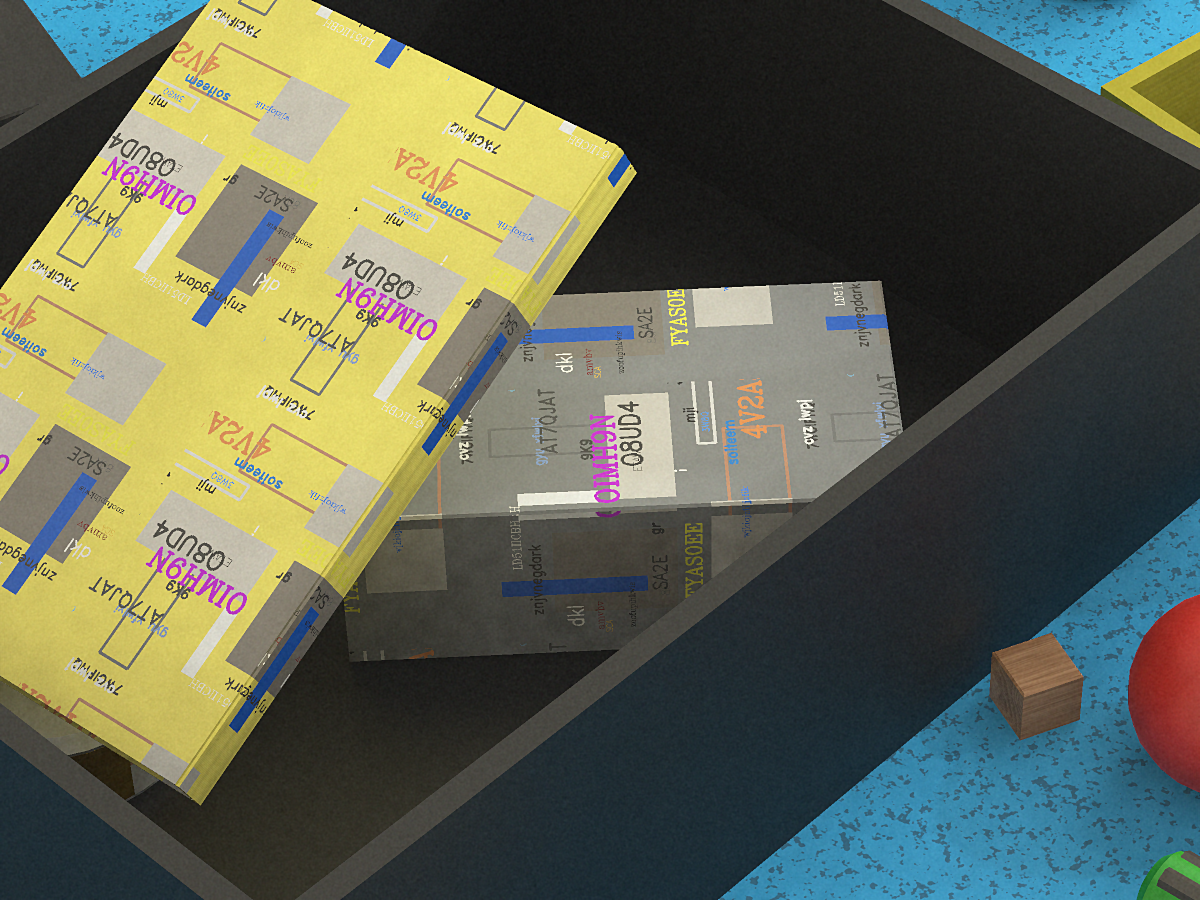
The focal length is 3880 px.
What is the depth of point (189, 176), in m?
1.15
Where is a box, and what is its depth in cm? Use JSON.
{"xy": [627, 466], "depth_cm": 115.2}
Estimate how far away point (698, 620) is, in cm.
102.6
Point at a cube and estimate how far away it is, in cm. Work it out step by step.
Location: (1036, 686)
Edge pixels: (1021, 643), (1051, 729)
Apparent size = √((1051 − 1021)² + (729 − 643)²) = 91 px
True size ≈ 2.7 cm
Distance = focal length × true size / apparent size = 3880 × 2.7 / 91 = 115.1 cm
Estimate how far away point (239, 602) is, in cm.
107.8
